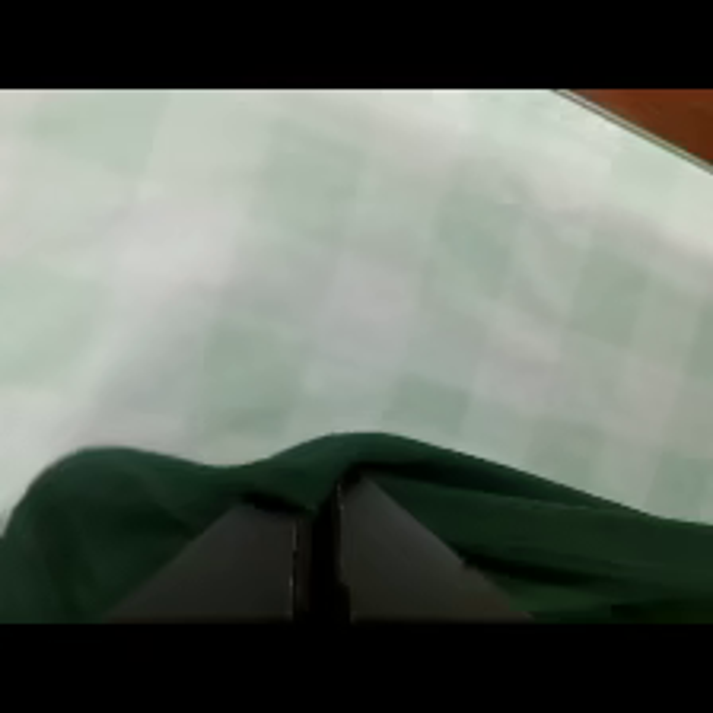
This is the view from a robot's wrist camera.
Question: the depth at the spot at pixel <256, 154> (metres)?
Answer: 0.270 metres

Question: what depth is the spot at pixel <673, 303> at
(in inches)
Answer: 13.6 inches

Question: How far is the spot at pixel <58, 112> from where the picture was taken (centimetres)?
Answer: 24.6 centimetres

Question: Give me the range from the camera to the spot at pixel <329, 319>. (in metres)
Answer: 0.287 metres

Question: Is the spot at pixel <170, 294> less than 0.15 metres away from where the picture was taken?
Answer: no

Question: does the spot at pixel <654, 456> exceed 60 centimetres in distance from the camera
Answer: no

